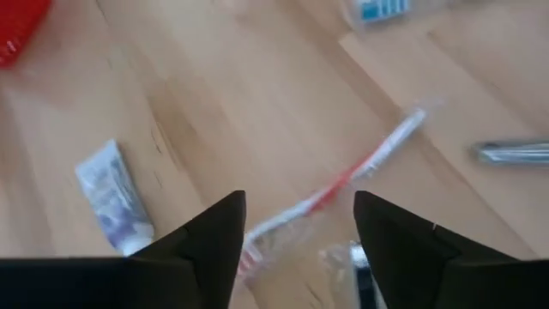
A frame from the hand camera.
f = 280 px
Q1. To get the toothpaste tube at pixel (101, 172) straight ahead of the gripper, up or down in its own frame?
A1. Down.

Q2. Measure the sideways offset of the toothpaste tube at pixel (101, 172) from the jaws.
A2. Left 13.5 centimeters.

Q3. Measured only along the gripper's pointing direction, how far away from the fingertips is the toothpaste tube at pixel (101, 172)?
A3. Around 8.3 centimeters.

